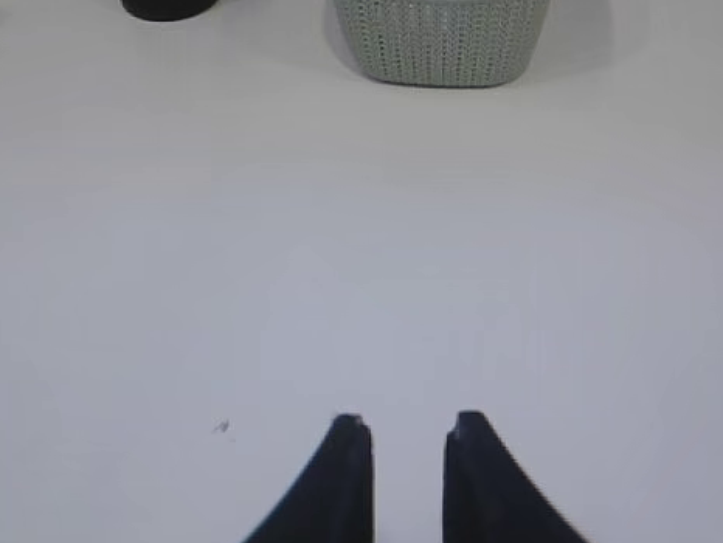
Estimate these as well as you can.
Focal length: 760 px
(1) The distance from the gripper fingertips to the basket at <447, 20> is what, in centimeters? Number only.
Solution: 40.1
